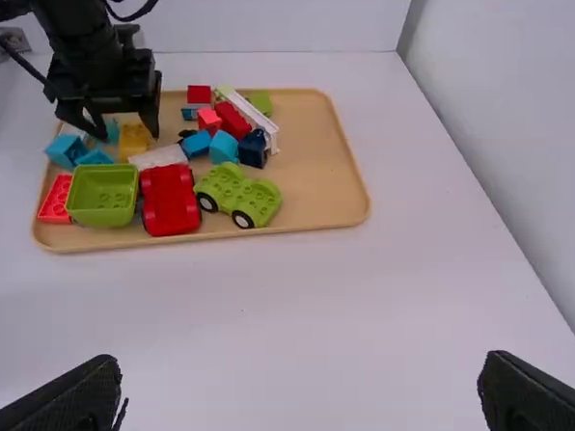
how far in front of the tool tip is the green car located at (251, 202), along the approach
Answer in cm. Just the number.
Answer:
33.5
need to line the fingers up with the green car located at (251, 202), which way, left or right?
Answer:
left
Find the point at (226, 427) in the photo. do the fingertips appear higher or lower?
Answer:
higher
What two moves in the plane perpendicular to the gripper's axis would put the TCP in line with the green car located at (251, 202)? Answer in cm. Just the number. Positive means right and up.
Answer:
-5.8, -8.1
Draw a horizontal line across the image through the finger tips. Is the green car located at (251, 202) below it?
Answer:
no
